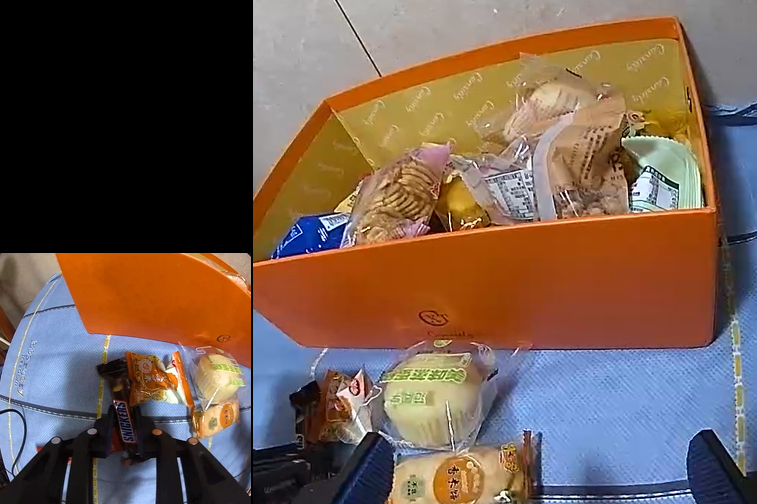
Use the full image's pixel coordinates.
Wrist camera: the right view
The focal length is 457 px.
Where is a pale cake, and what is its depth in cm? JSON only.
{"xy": [432, 401], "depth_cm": 23.6}
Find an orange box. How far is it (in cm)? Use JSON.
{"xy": [503, 285], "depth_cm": 22.7}
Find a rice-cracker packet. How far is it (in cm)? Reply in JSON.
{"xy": [464, 483], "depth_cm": 23.4}
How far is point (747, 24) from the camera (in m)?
0.260
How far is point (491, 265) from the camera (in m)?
0.214
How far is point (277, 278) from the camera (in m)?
0.255
